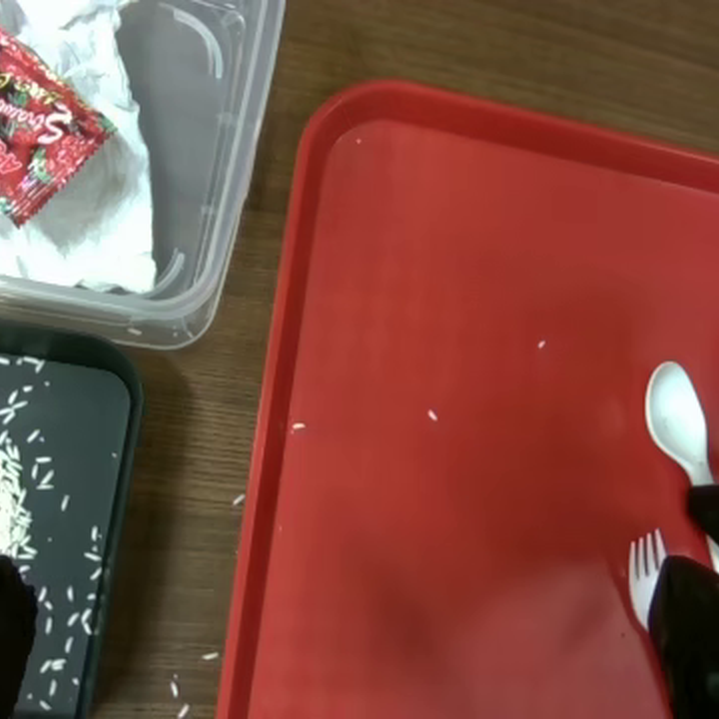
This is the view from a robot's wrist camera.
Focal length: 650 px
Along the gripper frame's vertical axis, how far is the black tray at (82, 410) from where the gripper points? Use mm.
The TCP, moving up or down in the gripper's frame to center on the black tray at (82, 410), needs to go 73 mm down.

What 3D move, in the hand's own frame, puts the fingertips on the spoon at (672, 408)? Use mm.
Measured from the fingertips in gripper coordinates, the spoon at (672, 408) lies 168 mm right, 94 mm down and 215 mm forward.

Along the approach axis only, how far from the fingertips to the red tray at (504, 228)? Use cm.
Counting only the direction the gripper points, the red tray at (504, 228) is ahead of the jaw tips by 25.9 cm.

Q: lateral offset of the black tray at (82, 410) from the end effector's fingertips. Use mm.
Centering the tool tip on the black tray at (82, 410) calls for a sideways translation of 114 mm left.

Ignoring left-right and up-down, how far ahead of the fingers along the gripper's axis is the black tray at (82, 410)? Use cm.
In the pointing direction, the distance still to close between the jaws and the black tray at (82, 410) is 17.6 cm.

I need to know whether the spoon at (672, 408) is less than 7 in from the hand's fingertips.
no

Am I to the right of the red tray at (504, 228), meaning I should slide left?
no

